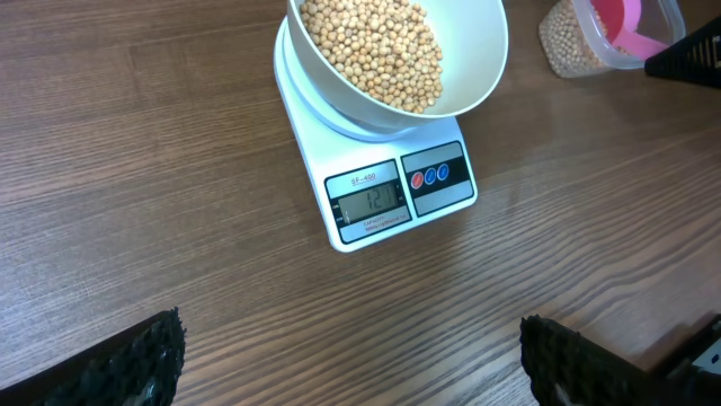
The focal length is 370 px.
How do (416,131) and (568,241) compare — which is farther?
(568,241)

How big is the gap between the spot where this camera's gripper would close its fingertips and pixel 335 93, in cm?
17.7

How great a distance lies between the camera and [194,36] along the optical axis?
0.964 ft

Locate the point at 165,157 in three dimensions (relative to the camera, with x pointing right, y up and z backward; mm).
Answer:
(-146, 35, -269)

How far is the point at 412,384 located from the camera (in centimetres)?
30.4

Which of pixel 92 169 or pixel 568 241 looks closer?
pixel 92 169

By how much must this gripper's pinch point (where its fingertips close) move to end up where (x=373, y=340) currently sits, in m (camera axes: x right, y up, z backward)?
(0.010, -0.077, -0.203)

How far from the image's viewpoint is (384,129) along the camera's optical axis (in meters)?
0.271

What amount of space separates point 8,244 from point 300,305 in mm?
191

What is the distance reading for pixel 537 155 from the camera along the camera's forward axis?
0.401 m

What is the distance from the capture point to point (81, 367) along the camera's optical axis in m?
0.064

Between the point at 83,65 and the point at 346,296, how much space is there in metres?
0.259

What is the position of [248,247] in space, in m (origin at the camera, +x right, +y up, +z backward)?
(-0.086, -0.033, -0.278)

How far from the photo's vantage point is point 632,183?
1.476ft

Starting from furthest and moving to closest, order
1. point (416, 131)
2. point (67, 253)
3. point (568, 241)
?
point (568, 241)
point (416, 131)
point (67, 253)

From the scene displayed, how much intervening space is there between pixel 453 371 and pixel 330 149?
21.9 cm

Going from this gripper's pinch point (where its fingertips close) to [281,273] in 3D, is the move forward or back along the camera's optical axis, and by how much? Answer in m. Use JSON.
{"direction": "forward", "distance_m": 0.187}

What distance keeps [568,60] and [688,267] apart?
1.019 ft

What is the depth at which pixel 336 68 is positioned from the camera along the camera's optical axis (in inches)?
10.53

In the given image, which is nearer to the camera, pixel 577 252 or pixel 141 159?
pixel 141 159

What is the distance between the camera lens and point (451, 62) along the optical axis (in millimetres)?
312

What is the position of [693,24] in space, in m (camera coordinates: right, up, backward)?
(0.517, 0.280, -0.566)

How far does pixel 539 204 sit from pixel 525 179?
0.099 feet

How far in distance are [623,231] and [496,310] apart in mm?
211

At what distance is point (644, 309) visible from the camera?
0.422 m

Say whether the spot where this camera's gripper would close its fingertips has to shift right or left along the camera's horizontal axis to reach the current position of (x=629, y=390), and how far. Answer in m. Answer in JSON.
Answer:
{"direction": "right", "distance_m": 0.047}

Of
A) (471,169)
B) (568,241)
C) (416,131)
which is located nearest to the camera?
(416,131)
